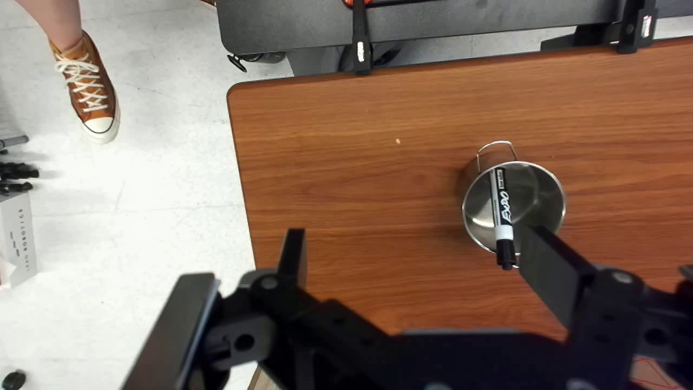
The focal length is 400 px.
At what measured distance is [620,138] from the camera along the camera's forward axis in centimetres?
42.2

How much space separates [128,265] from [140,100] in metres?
0.630

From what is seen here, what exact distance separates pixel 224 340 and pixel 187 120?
1.337 meters

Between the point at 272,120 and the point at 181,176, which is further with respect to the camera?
the point at 181,176

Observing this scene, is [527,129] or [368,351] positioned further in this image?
[527,129]

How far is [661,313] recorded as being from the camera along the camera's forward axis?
0.341ft

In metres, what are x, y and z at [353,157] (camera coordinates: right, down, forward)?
(0.007, -0.044, 0.455)

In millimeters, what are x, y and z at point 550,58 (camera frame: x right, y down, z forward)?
(209, -142, 408)

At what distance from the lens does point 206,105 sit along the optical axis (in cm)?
129.0

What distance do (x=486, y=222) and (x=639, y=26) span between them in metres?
0.239

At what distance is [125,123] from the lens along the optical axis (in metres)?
1.335

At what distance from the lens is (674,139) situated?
0.417 m

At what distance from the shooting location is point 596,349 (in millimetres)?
80

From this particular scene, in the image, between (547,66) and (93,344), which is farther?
(93,344)

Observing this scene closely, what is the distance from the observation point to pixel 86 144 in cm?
137.4

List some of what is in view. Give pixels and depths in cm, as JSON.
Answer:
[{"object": "marker", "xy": [501, 206], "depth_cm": 41.9}]

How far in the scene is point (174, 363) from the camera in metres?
0.081

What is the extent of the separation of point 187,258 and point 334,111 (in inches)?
48.24
